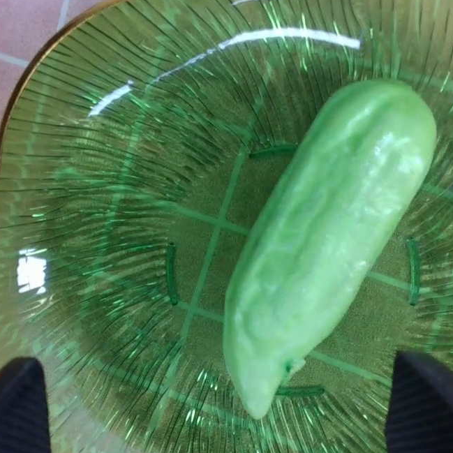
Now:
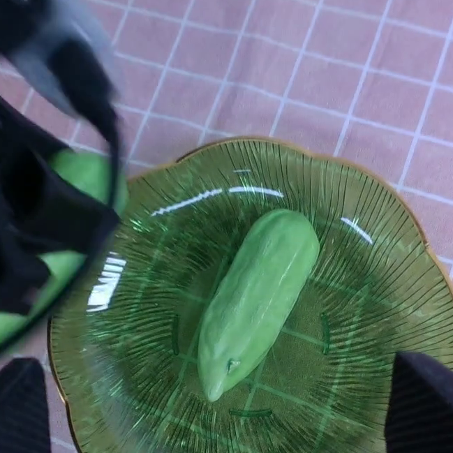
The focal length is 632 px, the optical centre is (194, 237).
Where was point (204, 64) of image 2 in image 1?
out of view
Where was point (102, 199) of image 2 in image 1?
moved
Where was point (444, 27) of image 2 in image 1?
out of view
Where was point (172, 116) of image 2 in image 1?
out of view
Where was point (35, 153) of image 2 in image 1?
moved
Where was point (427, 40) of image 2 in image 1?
out of view
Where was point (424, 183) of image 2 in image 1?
out of view
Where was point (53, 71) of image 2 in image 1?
moved
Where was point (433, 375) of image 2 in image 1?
on the gripper
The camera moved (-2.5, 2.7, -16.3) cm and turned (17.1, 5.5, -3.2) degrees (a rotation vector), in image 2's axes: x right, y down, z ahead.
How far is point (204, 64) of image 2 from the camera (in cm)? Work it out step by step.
In image 1: out of view, so can't triangulate
Estimated depth ≈ 44.5 cm
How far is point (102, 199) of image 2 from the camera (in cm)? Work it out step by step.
In image 1: it moved, so can't triangulate
Estimated depth ≈ 27.8 cm
